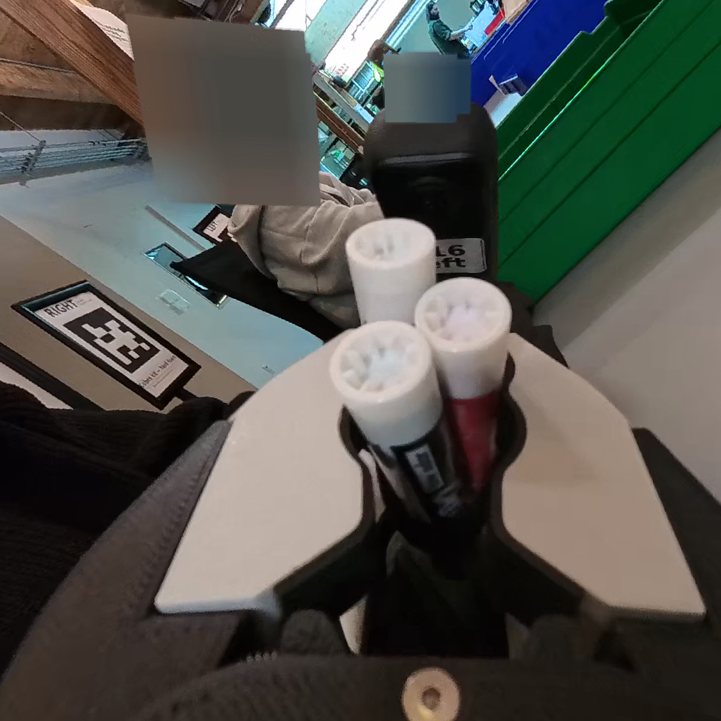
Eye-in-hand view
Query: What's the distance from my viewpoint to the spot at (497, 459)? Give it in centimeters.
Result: 11.2cm
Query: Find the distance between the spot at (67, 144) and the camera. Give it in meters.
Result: 4.908m
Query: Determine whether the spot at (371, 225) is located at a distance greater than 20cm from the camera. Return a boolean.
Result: False
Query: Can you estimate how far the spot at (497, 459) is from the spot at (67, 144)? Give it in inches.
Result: 228.5in
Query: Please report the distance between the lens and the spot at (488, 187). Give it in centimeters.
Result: 16.3cm
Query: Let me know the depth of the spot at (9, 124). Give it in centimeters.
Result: 457.5cm
